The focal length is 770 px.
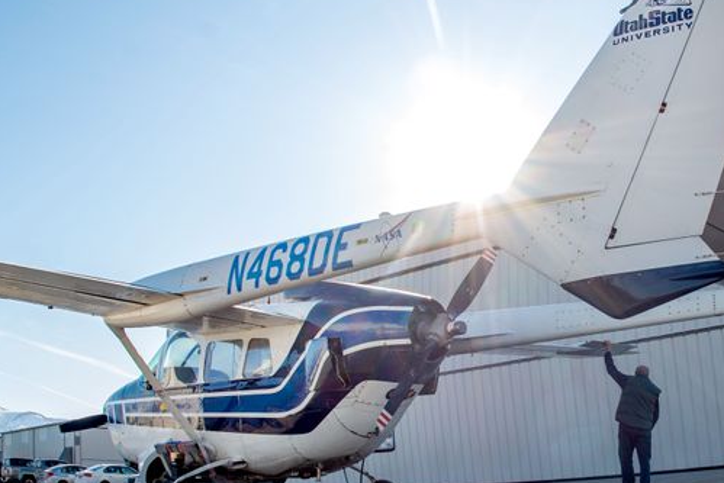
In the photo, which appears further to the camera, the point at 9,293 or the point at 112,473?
the point at 112,473

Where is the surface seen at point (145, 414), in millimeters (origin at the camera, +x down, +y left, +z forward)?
(2627, 3284, 11385)

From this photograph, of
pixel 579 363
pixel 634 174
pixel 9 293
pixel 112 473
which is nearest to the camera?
pixel 634 174

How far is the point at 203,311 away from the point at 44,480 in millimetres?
37994

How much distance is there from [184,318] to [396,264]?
15.9 m

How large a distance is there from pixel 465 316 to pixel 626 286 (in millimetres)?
7366

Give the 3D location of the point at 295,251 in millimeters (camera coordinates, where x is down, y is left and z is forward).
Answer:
(122, 722, 8228)

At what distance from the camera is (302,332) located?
9125 millimetres

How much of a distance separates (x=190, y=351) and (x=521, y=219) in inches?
214

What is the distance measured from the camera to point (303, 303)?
31.2 ft

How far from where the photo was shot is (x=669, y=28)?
266 inches

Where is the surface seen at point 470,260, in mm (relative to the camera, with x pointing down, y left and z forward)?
(614, -3303, 23453)

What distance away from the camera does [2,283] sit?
8570 mm

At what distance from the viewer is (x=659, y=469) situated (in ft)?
64.9

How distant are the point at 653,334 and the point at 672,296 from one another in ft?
50.6

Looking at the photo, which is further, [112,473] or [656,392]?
[112,473]

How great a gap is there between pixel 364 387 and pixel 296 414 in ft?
3.18

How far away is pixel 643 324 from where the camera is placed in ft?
38.1

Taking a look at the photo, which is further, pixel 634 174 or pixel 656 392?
pixel 656 392

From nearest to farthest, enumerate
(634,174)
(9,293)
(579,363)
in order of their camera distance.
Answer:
(634,174) < (9,293) < (579,363)

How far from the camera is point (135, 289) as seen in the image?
9.19m

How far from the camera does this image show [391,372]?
8.48 metres

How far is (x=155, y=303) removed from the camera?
942 centimetres
